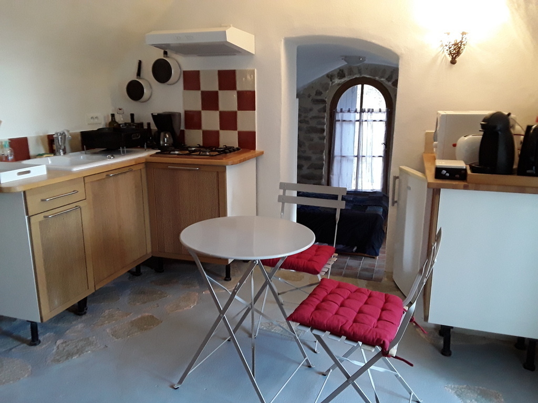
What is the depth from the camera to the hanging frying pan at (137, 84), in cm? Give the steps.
Edge pixels: (138, 61), (151, 96)
Real size across the view ≈ 30.1 cm
Size in pixels = √((151 - 138)² + (96 - 61)²) = 37 px
Focal length ≈ 420 px
Distance = focal length · real size / size in pixels = 420 · 30.1 / 37 = 341.7 cm
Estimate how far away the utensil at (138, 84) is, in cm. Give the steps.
Edge pixels: (138, 61), (151, 95)
Real size across the view ≈ 30.0 cm
Size in pixels = √((151 - 138)² + (95 - 61)²) = 36 px
Distance = focal length · real size / size in pixels = 420 · 30.0 / 36 = 350.0 cm
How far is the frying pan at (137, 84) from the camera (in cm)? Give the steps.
Edge pixels: (138, 61), (151, 96)
Real size across the view ≈ 30.1 cm
Size in pixels = √((151 - 138)² + (96 - 61)²) = 37 px
Distance = focal length · real size / size in pixels = 420 · 30.1 / 37 = 341.7 cm
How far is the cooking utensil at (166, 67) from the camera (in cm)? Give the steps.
Edge pixels: (155, 59), (177, 81)
Real size across the view ≈ 24.6 cm
Size in pixels = √((177 - 155)² + (81 - 59)²) = 31 px
Distance = focal length · real size / size in pixels = 420 · 24.6 / 31 = 333.3 cm
